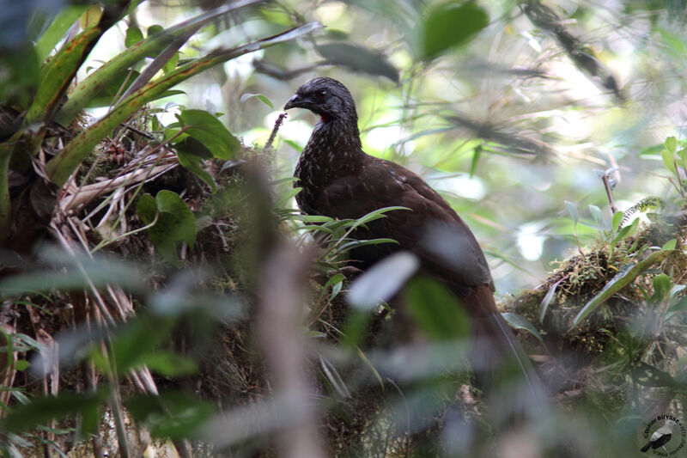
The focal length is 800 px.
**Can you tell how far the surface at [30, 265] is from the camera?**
I'd say 627 millimeters.

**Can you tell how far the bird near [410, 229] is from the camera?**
I'd say 967 millimeters.

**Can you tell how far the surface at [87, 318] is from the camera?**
I'd say 651 millimeters.

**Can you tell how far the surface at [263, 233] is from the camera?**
I'd say 432 millimeters.

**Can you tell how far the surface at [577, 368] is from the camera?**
I'd say 835 millimeters.

